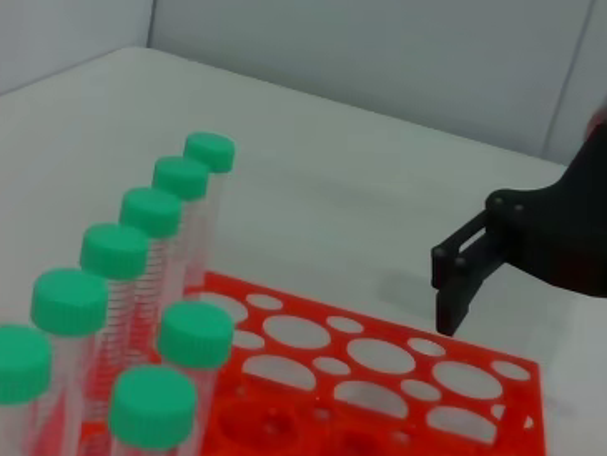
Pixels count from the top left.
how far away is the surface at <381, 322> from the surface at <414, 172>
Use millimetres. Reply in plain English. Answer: The surface at <414, 172> and the surface at <381, 322> sit about 382 mm from each other.
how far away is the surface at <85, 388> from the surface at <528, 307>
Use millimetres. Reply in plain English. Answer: The surface at <528, 307> and the surface at <85, 388> sit about 391 mm from each other.
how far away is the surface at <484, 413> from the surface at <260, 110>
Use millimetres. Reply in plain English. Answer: The surface at <260, 110> and the surface at <484, 413> sit about 508 mm from each other.
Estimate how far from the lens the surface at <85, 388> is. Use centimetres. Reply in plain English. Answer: In this image, the depth of the surface at <85, 388> is roughly 29.4 cm.
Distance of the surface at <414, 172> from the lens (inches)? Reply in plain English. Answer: The surface at <414, 172> has a depth from the camera of 31.8 in.
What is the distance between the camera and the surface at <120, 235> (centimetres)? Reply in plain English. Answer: The camera sees the surface at <120, 235> at a depth of 31.6 cm.
